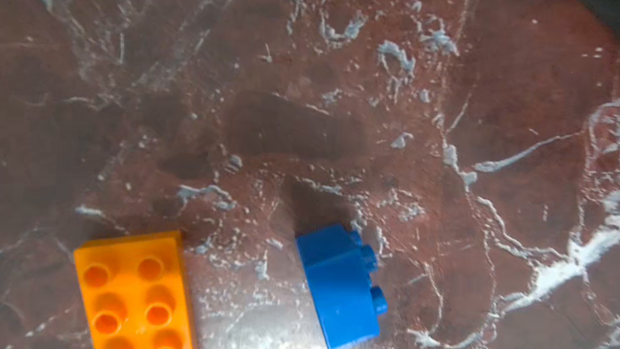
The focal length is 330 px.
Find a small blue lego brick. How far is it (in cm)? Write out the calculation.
Pixel: (338, 260)
Endpoints: (312, 295), (369, 278)
Size in the image = sqrt((369 - 312)**2 + (295 - 278)**2) = 59 px
True size ~ 2.0 cm
Depth = focal length * true size / size in the image = 330 * 2.0 / 59 = 11.2 cm
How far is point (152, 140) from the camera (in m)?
0.118
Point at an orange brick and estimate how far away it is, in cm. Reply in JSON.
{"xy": [131, 271], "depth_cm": 11.4}
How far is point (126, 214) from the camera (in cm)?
12.0
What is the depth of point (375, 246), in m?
0.146
